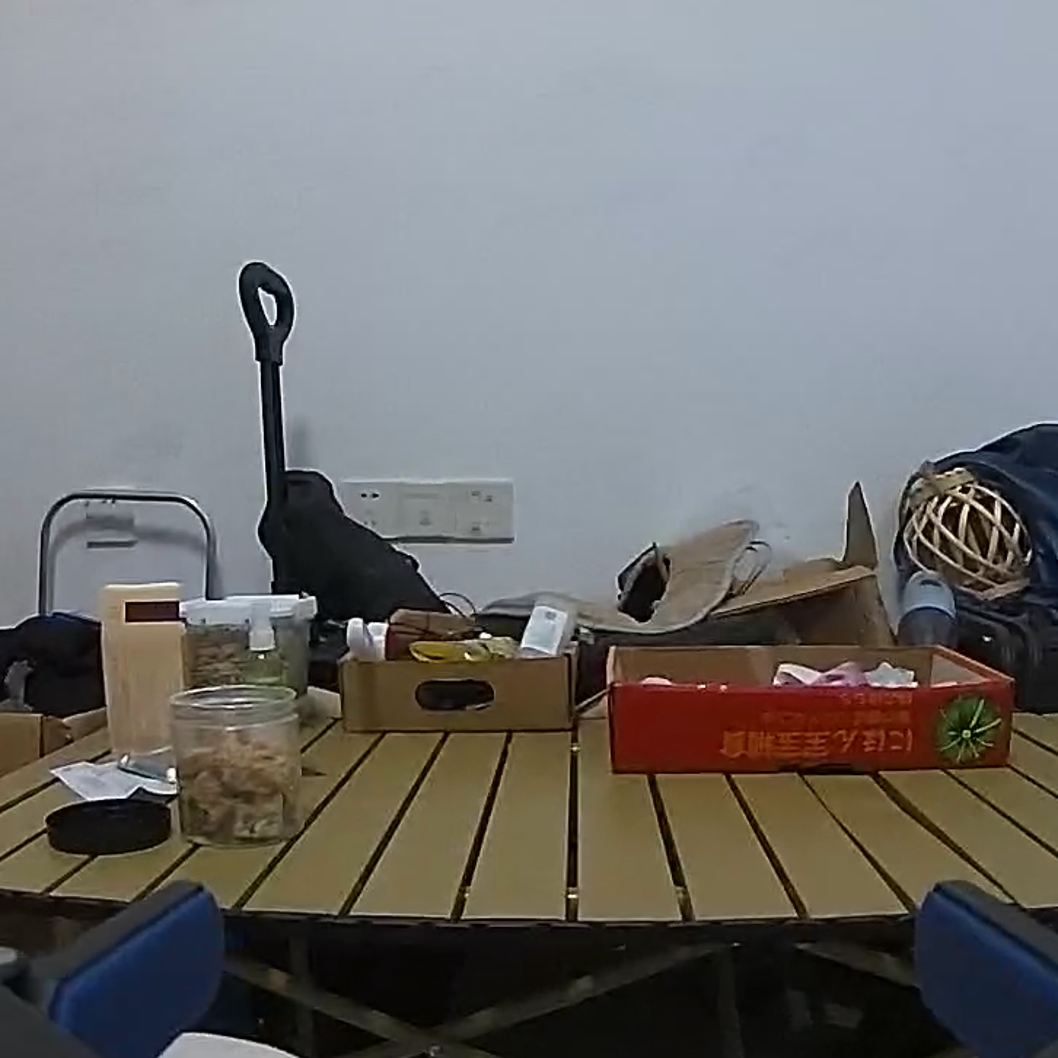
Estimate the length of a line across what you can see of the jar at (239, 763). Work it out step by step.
True size ≈ 7.9 cm
Endpoints: (176, 768), (300, 760)
Apparent size = √((300 - 176)² + (768 - 760)²) = 124 px
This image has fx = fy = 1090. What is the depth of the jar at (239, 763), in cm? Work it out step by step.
Distance = focal length × true size / apparent size = 1090 × 7.9 / 124 = 69.4 cm
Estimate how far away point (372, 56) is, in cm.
151.6
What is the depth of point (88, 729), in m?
1.029
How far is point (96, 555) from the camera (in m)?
1.586
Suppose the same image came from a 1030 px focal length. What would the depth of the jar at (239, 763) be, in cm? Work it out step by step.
Distance = focal length × true size / apparent size = 1030 × 7.9 / 124 = 65.6 cm
